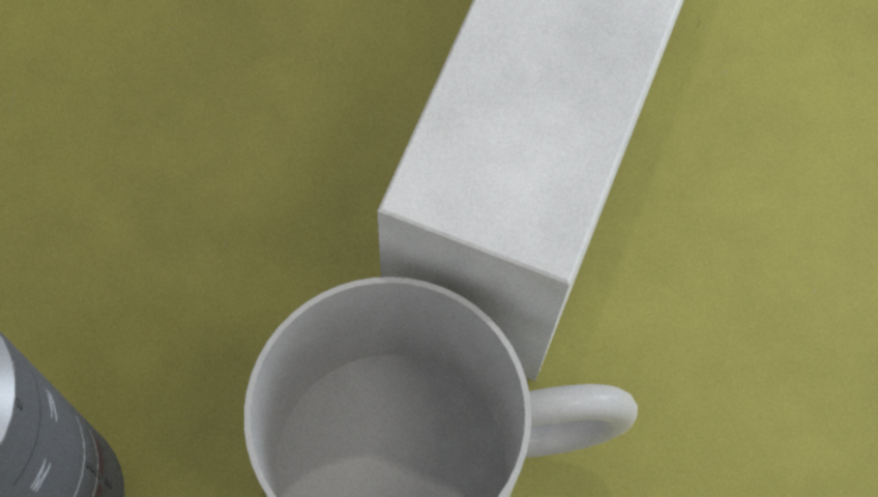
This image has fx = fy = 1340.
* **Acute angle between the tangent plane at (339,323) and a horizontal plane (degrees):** 90°
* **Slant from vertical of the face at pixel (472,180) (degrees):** 90°
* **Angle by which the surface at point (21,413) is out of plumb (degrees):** 0°
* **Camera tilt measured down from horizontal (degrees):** 69°
